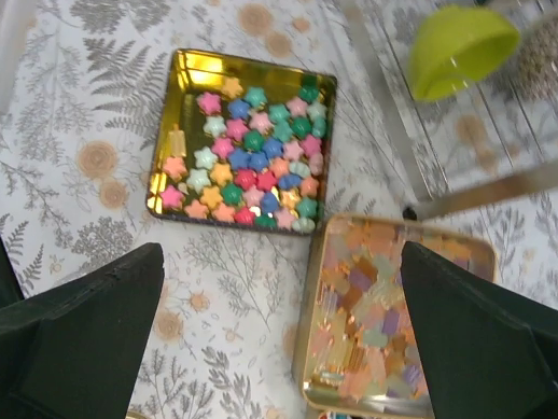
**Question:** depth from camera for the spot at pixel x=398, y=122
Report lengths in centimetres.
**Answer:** 41.7 cm.

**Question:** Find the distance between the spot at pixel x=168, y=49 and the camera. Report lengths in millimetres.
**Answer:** 468 mm.

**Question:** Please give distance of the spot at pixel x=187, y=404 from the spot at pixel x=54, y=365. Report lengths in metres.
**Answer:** 0.385 m.

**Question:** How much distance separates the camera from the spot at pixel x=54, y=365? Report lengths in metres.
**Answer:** 0.081 m.

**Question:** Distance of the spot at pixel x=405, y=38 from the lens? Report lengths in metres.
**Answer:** 0.504 m.

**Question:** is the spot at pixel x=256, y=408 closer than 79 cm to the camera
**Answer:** Yes.

